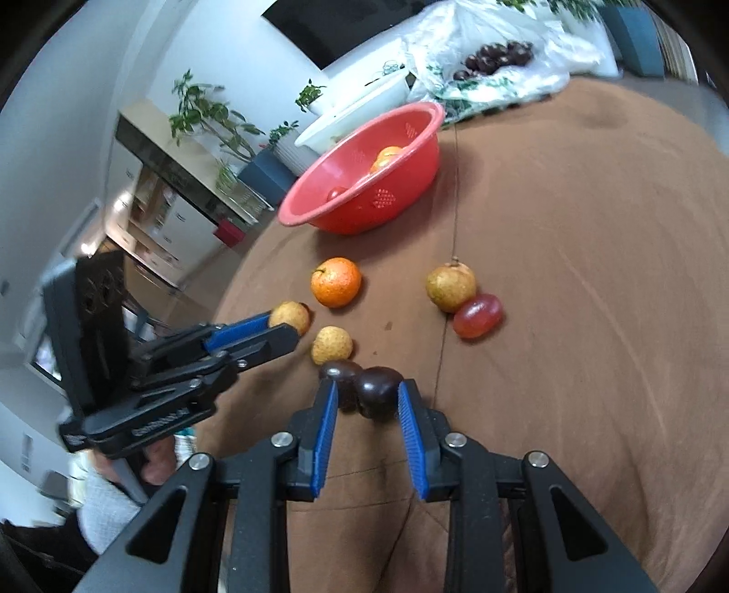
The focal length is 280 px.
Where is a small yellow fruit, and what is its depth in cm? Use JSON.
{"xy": [332, 342], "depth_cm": 17.0}
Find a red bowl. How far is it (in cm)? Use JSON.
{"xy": [376, 198], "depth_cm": 19.6}
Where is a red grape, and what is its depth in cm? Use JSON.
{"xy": [479, 314], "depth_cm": 12.2}
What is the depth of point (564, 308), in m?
0.11
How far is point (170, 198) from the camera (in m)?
2.73
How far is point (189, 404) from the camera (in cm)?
11.2
